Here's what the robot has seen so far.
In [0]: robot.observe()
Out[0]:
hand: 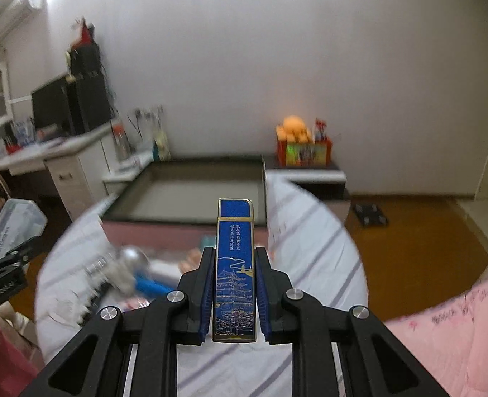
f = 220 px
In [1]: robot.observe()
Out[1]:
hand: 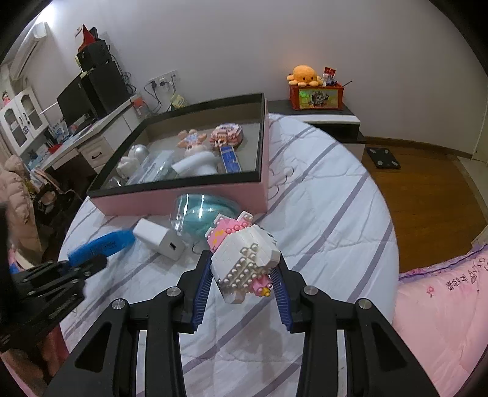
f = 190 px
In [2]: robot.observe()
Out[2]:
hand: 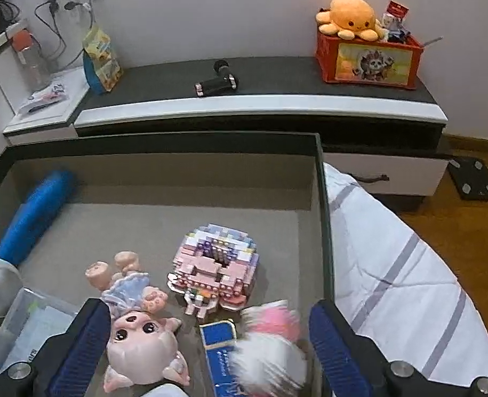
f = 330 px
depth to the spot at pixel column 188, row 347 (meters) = 0.183
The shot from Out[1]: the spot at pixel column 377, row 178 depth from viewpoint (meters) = 1.043
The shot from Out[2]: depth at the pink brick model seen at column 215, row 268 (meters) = 0.189
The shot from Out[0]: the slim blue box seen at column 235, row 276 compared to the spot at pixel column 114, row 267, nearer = slim blue box seen at column 235, row 276
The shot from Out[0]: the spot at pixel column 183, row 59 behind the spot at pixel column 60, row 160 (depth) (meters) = 0.228
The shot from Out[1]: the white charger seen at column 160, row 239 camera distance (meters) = 0.170
